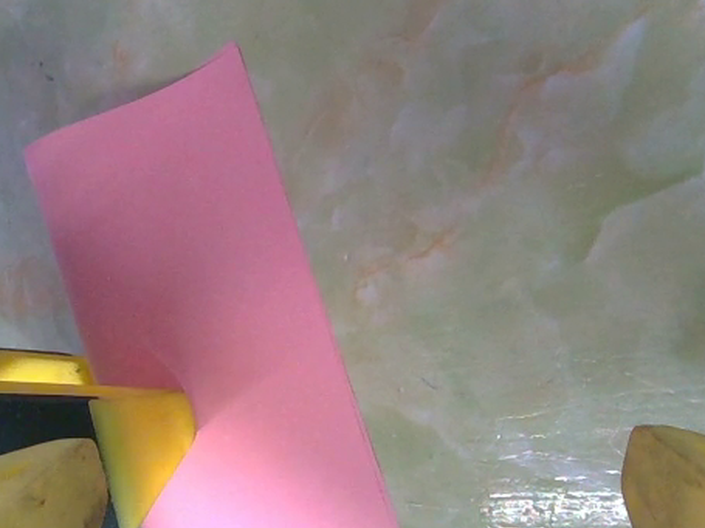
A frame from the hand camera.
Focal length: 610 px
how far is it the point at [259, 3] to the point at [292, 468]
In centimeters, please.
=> 13.1 cm
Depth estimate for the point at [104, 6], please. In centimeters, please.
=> 19.8 cm
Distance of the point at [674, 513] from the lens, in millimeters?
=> 82 mm
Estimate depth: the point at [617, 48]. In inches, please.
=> 4.2 in
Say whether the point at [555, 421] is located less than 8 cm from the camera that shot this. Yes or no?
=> No
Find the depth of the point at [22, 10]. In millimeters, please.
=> 232 mm
